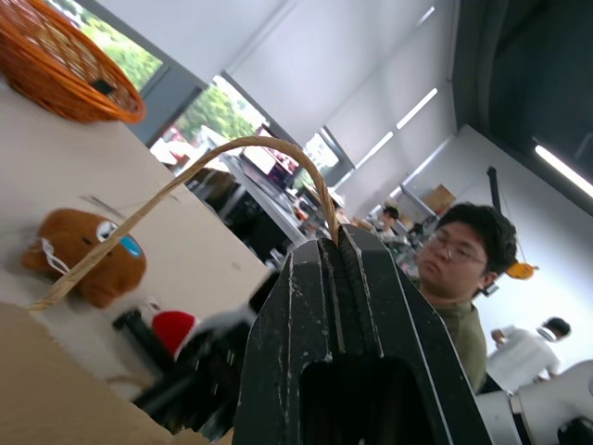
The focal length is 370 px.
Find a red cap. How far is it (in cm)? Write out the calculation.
Location: (176, 329)
Endpoints: (160, 341), (180, 312)
Size in the image = √((180 - 160)² + (341 - 312)²) = 35 px
Real size ≈ 3.0 cm
Distance from the camera = focal length · real size / size in the image = 370 · 3.0 / 35 = 31.7 cm
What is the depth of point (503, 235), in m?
0.81
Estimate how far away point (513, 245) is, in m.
0.83
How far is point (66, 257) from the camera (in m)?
0.28
